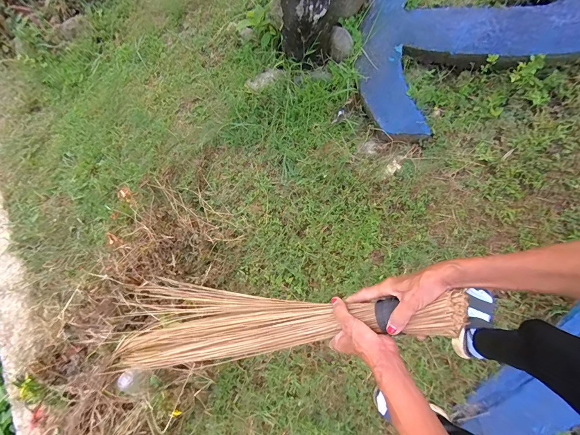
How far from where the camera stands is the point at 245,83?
125.2 cm

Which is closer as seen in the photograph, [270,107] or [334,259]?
[334,259]

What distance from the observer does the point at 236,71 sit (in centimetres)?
128.3

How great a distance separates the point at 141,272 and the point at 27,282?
1.842ft

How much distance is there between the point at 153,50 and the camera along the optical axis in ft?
4.673

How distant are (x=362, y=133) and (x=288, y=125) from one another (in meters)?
0.289

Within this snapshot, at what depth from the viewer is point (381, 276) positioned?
102.1cm

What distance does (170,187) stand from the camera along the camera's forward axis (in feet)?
3.659

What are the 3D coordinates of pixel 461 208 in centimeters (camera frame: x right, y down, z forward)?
(58.8, -3.0, 103.6)

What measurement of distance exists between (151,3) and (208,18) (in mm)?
330

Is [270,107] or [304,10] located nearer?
[304,10]

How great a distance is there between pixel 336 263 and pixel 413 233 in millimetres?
288

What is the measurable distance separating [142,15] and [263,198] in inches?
45.57

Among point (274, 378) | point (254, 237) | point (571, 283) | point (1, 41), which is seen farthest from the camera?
point (1, 41)

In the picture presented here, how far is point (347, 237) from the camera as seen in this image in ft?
3.498

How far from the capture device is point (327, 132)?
3.868ft

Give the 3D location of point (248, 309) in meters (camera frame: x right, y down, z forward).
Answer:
(-0.082, 0.180, 0.593)

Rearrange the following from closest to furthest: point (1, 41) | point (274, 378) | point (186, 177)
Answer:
point (274, 378) → point (186, 177) → point (1, 41)

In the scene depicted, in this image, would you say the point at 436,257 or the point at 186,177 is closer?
the point at 436,257

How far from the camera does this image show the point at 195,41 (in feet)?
4.606

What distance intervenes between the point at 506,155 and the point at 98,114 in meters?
1.642

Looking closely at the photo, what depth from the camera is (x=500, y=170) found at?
40.56 inches

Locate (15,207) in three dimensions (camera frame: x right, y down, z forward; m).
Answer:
(-1.160, -0.042, 1.276)
